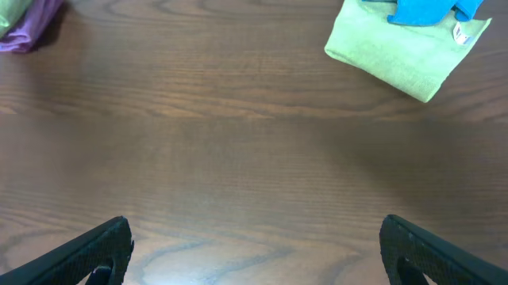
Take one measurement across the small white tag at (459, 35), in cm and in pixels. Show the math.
Real size: about 3.1 cm
Edge pixels: (454, 28), (467, 44)
Apparent size = sqrt((467 - 454)^2 + (44 - 28)^2) = 21 px
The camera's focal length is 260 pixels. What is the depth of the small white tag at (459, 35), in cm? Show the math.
Depth = focal length * real size / apparent size = 260 * 3.1 / 21 = 38.4 cm
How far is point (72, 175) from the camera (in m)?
0.388
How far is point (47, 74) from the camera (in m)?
0.473
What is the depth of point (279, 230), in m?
0.324
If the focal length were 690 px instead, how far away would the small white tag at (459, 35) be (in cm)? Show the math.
Depth = focal length * real size / apparent size = 690 * 3.1 / 21 = 101.9 cm
